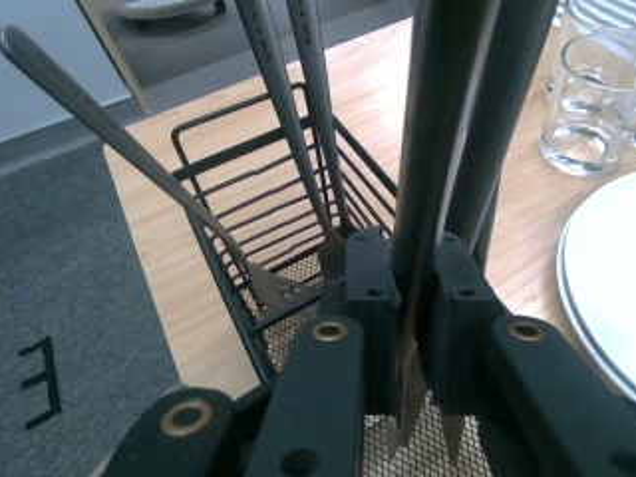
Of the pair the spot at pixel (76,22) and the fork at (148,169), the one farther out is the spot at pixel (76,22).
In the depth comparison of the spot at pixel (52,322) and the spot at pixel (163,187), the closer one is the spot at pixel (163,187).
The spot at pixel (225,414) is at a depth of two inches.
Seen from the camera, the spot at pixel (338,346) lies at a depth of three inches.
